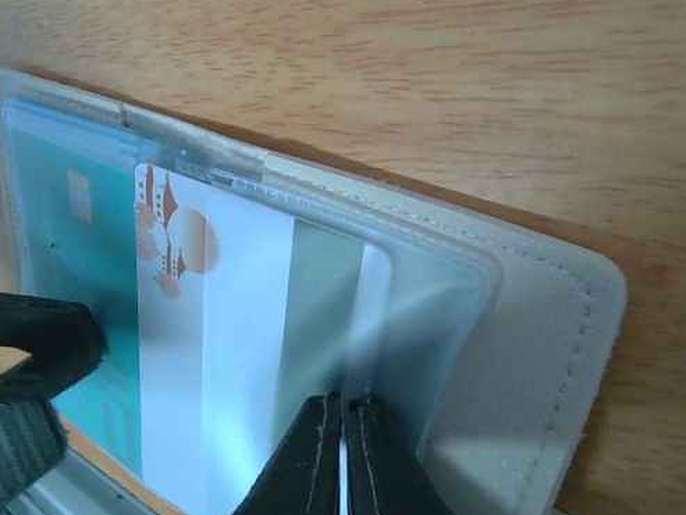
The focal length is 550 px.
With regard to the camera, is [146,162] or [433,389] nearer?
[433,389]

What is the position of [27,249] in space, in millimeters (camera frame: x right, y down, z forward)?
(-89, -2, 153)

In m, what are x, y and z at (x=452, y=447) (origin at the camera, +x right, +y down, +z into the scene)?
(0.017, 0.030, 0.088)

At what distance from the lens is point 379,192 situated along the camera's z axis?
83 mm

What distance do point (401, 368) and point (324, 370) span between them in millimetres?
16

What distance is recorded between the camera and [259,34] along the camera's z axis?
0.09m

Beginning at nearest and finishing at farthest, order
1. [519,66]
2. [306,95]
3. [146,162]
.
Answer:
[519,66] → [306,95] → [146,162]

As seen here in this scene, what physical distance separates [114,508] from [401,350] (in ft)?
0.59

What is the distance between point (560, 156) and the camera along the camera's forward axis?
2.59 inches

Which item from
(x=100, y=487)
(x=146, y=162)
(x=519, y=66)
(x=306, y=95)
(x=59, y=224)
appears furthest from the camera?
(x=100, y=487)

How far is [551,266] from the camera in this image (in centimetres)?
7.1

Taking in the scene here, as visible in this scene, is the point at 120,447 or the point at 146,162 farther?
the point at 120,447

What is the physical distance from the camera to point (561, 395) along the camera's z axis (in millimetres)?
76

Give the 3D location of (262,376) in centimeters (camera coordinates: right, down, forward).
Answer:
(-1.6, 2.3, 10.7)

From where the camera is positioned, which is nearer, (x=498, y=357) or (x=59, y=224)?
(x=498, y=357)

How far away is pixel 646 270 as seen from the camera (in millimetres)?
64

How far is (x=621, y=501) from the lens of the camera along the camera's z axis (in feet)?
0.25

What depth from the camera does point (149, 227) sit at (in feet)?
0.38

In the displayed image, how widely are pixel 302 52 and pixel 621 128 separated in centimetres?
4.8

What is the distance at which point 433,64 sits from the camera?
72 mm

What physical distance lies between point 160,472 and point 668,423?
0.378 ft

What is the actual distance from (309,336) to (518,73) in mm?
56

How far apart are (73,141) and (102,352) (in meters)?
0.05
